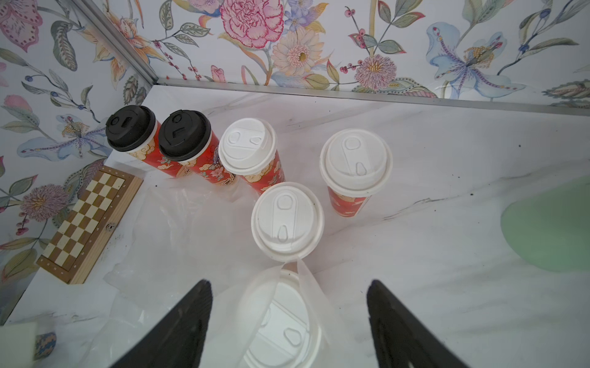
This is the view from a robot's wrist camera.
Question: True or false: from the camera, it is false that the white-lidded red cup @ (246,147) is right of the black-lidded cup @ (130,127)?
Answer: False

Question: Going straight to the black-lidded cup @ (130,127) from the white-lidded red cup @ (246,147), does the wrist move toward the image's left or right side?
Answer: Left

